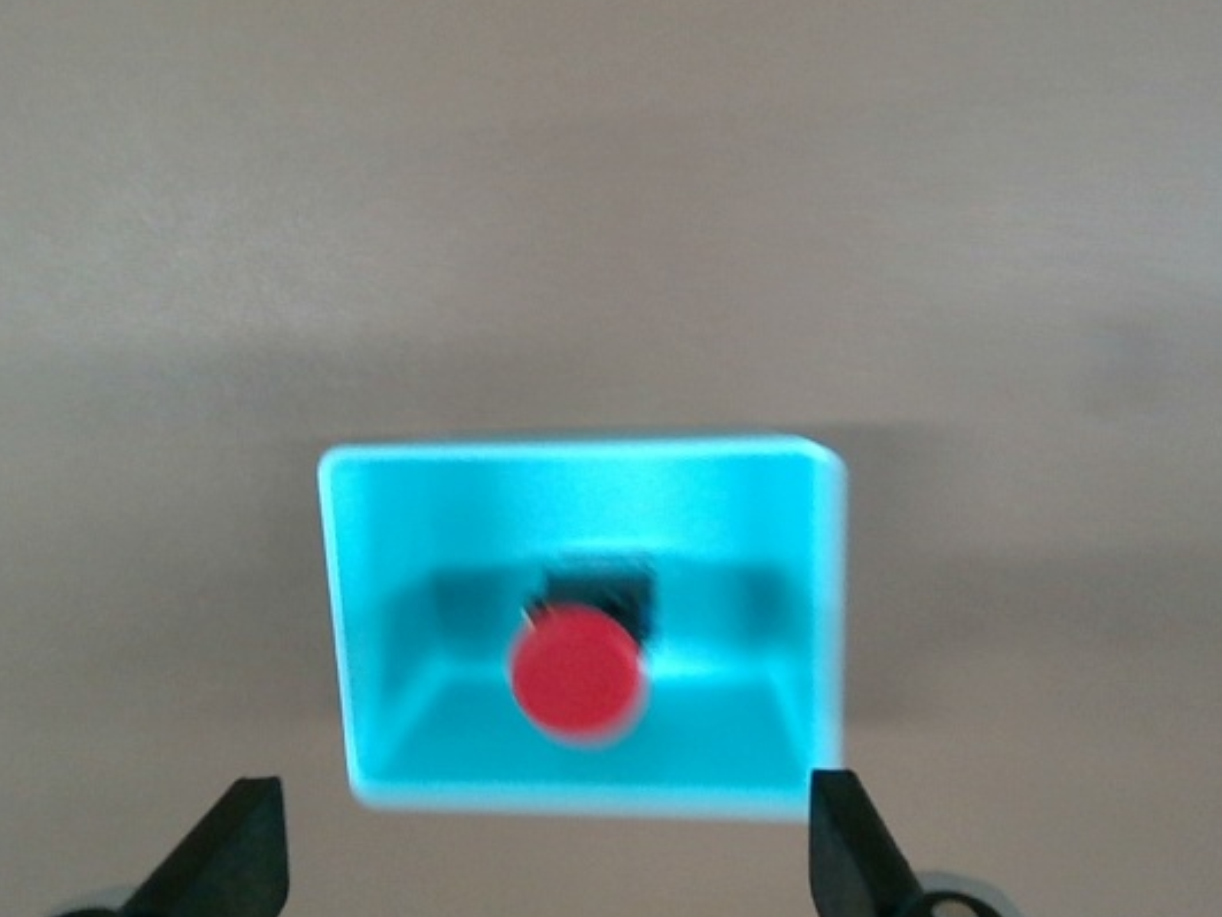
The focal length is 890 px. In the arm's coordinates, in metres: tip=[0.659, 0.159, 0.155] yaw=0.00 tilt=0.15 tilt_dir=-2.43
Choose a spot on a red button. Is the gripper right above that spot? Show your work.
Red button: pixel (579, 672)
Spot straight below the gripper: (605, 630)
Gap right in the picture ≈ -0.007 m
Gap up in the picture ≈ -0.012 m
Picture right, in the arm's axes = (cos(yaw), sin(yaw)) = (cos(0.00), sin(0.00)) = (1.000, 0.000)
Picture up, in the arm's axes = (-sin(yaw), cos(yaw)) = (0.000, 1.000)
Move = gap right × picture right + gap up × picture up = -0.007 × (1.000, 0.000) + (-0.012) × (0.000, 1.000) = (-0.007, -0.012) m
Target = tip + move = (0.659, 0.159) + (-0.007, -0.012) = (0.652, 0.147) m
Length of the move = √((-0.007)² + (-0.012)²) = 0.014 m
Lined up (within 0.02 m)? 0.014 < 0.02, so yes
